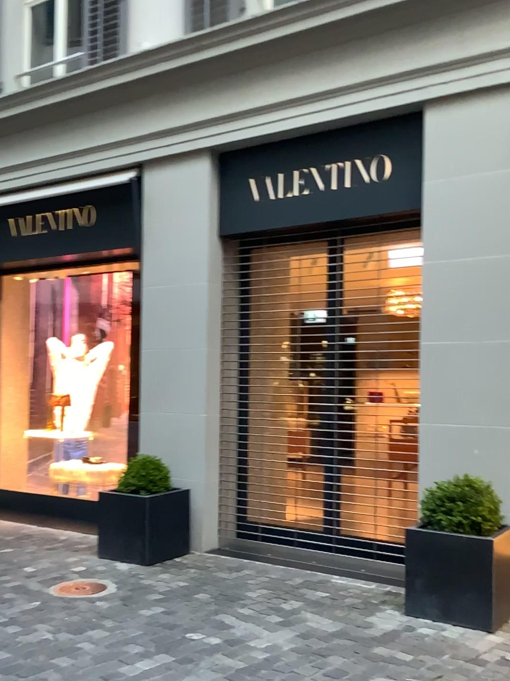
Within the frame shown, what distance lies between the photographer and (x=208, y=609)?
173 inches

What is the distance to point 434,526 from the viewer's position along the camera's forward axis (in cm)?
432

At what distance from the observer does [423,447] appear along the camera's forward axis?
4.98 metres

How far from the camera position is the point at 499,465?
4701mm

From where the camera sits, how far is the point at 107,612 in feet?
14.1

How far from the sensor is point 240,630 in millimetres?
4014

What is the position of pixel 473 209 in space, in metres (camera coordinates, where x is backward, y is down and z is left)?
(-4.86, -0.81, -1.36)

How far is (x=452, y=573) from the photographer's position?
4214mm

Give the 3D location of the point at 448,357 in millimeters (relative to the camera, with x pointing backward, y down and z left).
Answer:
(-4884, 107, -1226)

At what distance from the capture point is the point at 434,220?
4.98 meters

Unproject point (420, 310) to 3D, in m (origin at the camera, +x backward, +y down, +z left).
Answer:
(-5.02, -0.19, -1.07)

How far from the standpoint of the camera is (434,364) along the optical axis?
16.2 feet
